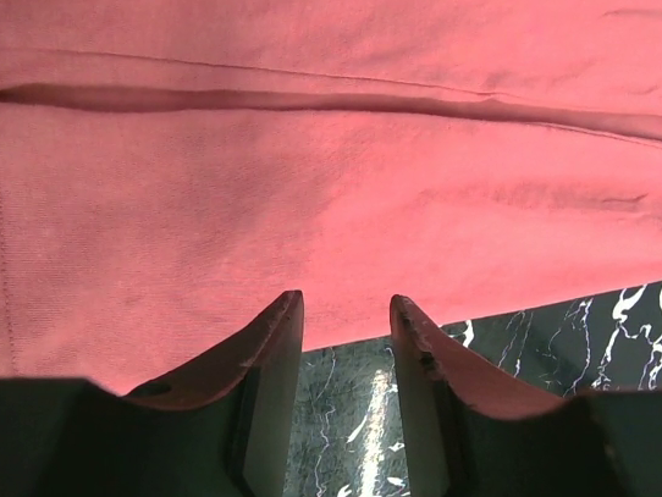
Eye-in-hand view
Operator: Find the distance between pixel (116,384) and the camera. Give it in mm.
Robot: 193 mm.
Operator: How far away does pixel (286,214) sit from the point where this was shot? Give it in mm.
Robot: 189 mm.
Operator: How far away does pixel (257,40) sit from the point where this was shot? Give it in mm.
Robot: 158 mm.
Operator: Need depth of pixel (349,160) from the camera. Give it in mm.
Robot: 188 mm.
Operator: Depth-wise, pixel (243,311) or pixel (305,75): which comes first?
Robot: Pixel (305,75).
Operator: At what distance from the camera does pixel (440,109) appear? Give it in mm.
Robot: 190 mm.
Operator: Give the 3D distance separating pixel (286,214) and pixel (243,311). Give it in mm.
Robot: 45 mm.
